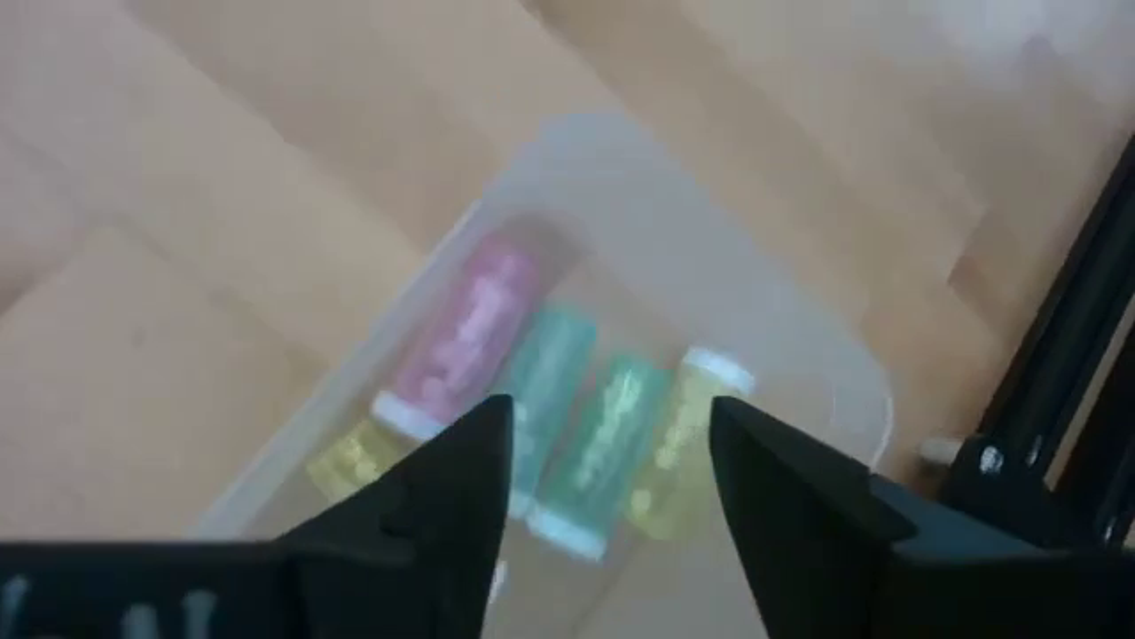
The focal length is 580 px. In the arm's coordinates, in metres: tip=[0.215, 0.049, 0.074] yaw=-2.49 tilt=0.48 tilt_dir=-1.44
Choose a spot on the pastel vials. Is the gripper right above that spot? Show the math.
Pastel vials: at (554, 412)
Where the gripper would land: (534, 389)
Gap right in the picture ≈ 0.007 m
Gap up in the picture ≈ -0.008 m
Picture right, in the arm's axes = (cos(yaw), sin(yaw)) = (cos(-2.49), sin(-2.49)) = (-0.795, -0.606)
Picture up, in the arm's axes = (-sin(yaw), cos(yaw)) = (0.606, -0.795)
Move = gap right × picture right + gap up × picture up = 0.007 × (-0.795, -0.606) + (-0.008) × (0.606, -0.795) = (-0.010, 0.002) m
Goal = tip + move = (0.215, 0.049) + (-0.010, 0.002) = (0.205, 0.051) m
Distance to move = √((-0.010)² + 0.002²) = 0.010 m
Lined up (within 0.02 m)? 0.010 < 0.02, so yes
